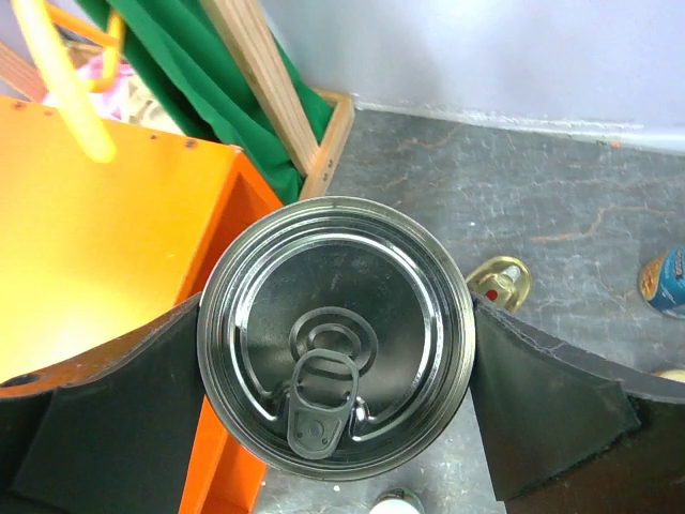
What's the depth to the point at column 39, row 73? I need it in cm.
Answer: The point at column 39, row 73 sits about 71 centimeters away.
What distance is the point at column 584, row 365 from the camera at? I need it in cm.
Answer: Around 8 centimeters.
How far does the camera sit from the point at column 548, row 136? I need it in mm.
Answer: About 613 millimeters from the camera.
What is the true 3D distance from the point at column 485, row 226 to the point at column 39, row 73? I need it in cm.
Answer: They're about 78 centimeters apart.
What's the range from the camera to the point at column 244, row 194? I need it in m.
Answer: Approximately 0.32 meters.
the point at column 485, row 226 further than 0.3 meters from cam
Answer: Yes.
